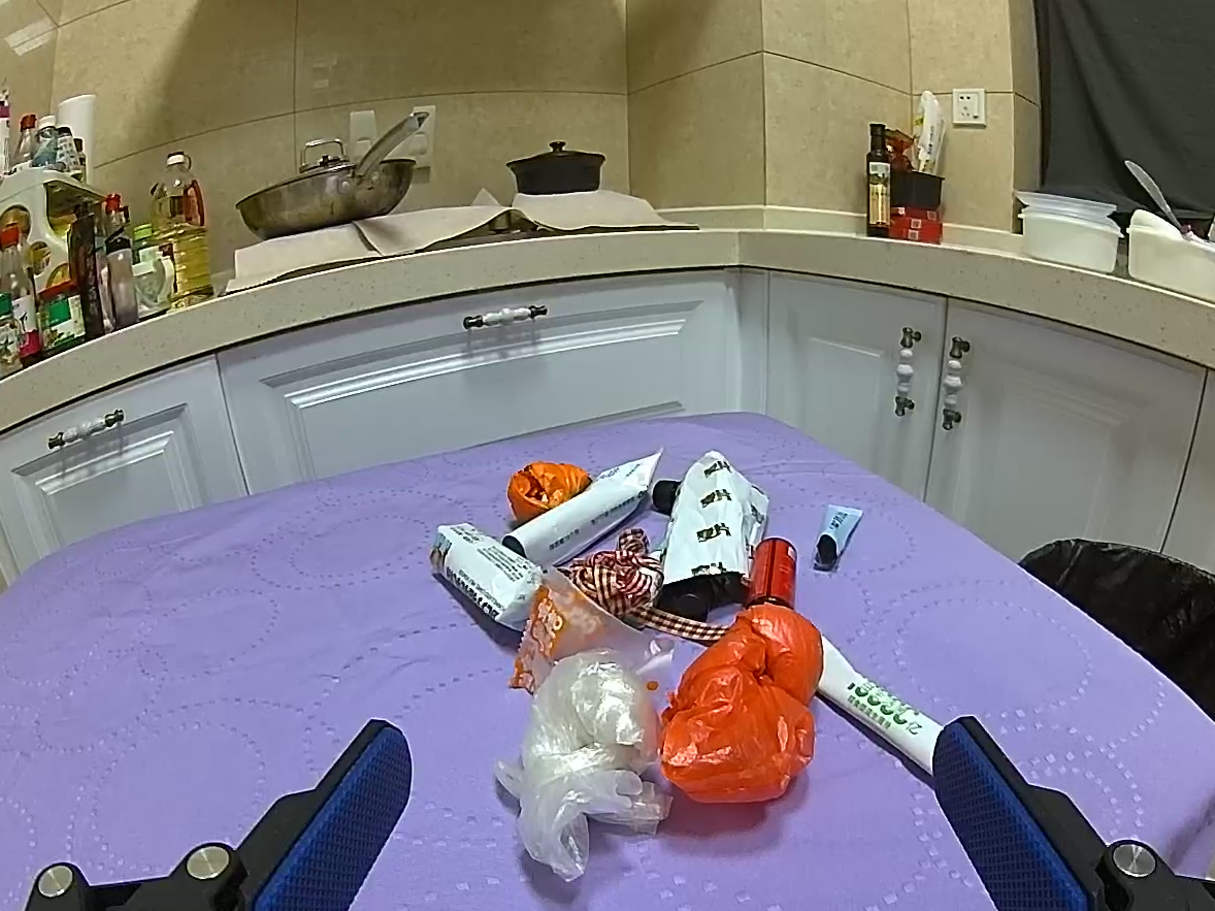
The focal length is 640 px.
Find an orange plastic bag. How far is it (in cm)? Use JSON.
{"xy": [736, 727], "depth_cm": 19.7}
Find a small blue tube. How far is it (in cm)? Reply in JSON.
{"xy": [840, 522], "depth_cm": 37.0}
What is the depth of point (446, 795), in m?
0.214
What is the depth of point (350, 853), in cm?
8.3
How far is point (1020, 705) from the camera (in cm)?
24.5
